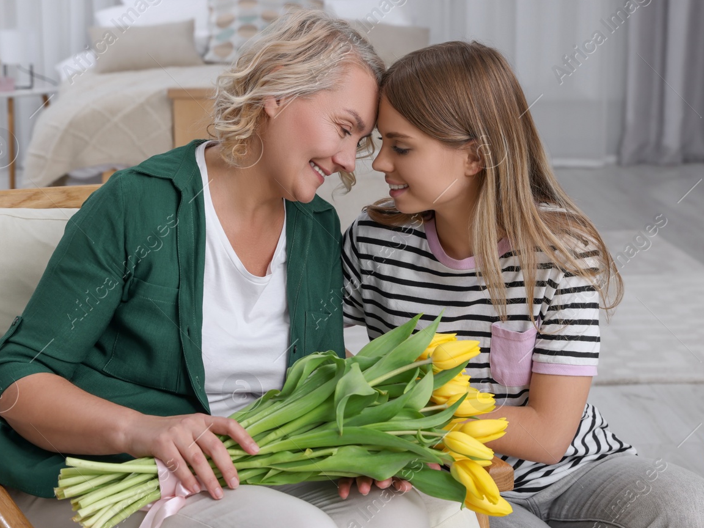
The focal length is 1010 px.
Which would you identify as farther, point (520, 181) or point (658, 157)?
point (658, 157)

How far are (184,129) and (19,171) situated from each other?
173 cm

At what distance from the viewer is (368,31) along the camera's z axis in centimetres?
500

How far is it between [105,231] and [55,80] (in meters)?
4.72

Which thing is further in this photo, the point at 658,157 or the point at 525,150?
the point at 658,157

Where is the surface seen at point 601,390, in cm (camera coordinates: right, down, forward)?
(70, 36, 284)

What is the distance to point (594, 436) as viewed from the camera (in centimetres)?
154

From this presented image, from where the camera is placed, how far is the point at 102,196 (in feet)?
4.52

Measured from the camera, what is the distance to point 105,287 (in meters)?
1.32

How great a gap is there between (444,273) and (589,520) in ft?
1.37

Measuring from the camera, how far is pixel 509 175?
145 centimetres

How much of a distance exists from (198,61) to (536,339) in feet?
13.3

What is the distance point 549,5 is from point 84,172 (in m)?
2.85

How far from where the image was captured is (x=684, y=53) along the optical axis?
5.91 metres

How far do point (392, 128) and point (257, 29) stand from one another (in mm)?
4001

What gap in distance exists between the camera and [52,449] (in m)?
1.28

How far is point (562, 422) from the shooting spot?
1.41m

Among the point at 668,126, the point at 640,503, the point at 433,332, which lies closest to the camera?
the point at 433,332

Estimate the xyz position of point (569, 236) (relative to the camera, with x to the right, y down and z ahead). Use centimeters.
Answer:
(32, -4, 146)

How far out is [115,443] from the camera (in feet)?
4.00

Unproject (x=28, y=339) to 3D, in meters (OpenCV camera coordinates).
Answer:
(-0.41, 0.10, 1.28)

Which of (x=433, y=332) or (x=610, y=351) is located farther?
(x=610, y=351)

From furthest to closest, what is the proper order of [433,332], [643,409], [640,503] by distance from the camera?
[643,409] → [640,503] → [433,332]
